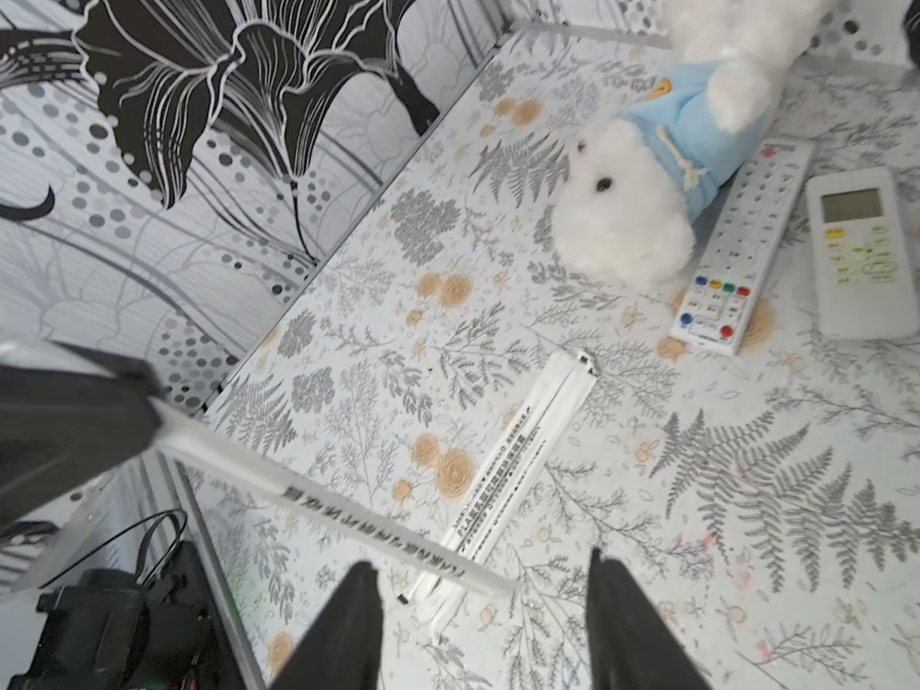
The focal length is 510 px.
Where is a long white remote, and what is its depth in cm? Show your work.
Location: (713, 316)
Opposite edges: (701, 347), (783, 140)
Span in pixels = √((783 − 701)² + (347 − 140)²) = 223 px
Actual span ≈ 17.8 cm
Distance from the camera = focal length × actual span ÷ span in pixels = 510 × 17.8 ÷ 223 = 40.7 cm
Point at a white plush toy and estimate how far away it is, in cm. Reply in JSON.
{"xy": [652, 163], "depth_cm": 39.1}
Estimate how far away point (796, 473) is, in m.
0.334
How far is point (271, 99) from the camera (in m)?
0.642
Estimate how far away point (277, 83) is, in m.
0.638
